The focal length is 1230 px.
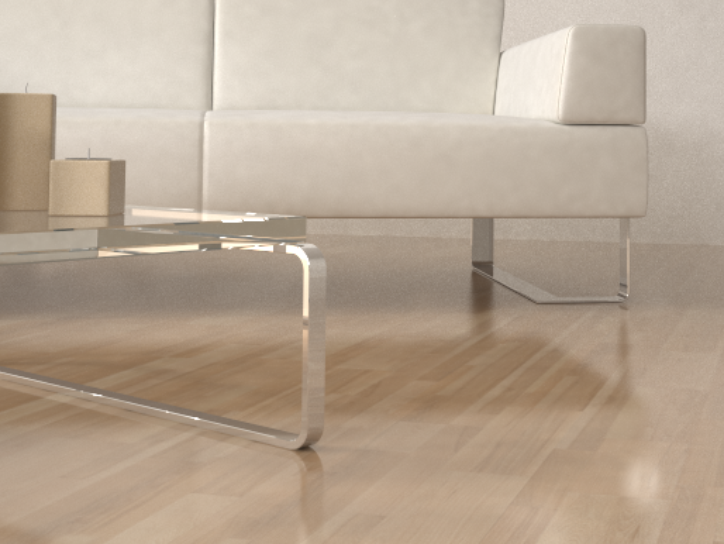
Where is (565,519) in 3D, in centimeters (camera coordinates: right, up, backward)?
(18, -22, -113)

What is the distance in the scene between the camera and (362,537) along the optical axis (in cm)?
109

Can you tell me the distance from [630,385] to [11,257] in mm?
919

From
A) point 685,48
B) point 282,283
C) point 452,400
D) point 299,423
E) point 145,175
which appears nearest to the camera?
point 299,423

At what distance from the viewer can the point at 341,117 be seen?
2415 mm

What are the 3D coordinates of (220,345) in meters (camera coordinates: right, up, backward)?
(-0.23, -0.12, -2.08)

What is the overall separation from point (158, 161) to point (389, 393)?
0.88 metres

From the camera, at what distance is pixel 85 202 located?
137 centimetres

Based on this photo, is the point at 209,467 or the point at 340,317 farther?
the point at 340,317

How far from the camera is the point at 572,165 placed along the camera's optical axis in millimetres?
2435

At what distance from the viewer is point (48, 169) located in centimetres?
147

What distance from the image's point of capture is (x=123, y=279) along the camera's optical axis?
3.07 meters

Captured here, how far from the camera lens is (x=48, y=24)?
2930mm

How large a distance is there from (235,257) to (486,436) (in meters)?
2.29

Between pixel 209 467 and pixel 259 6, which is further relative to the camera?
pixel 259 6

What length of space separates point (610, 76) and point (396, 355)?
2.67 feet

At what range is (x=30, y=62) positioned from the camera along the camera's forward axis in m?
2.91

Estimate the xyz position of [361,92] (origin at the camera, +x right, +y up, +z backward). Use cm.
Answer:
(0, 43, -298)

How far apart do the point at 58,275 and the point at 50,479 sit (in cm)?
195

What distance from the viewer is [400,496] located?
121cm

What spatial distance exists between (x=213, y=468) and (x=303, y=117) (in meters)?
1.20

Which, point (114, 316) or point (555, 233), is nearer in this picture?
point (114, 316)

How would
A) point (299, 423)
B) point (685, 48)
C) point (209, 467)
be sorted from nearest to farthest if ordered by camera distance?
point (209, 467)
point (299, 423)
point (685, 48)
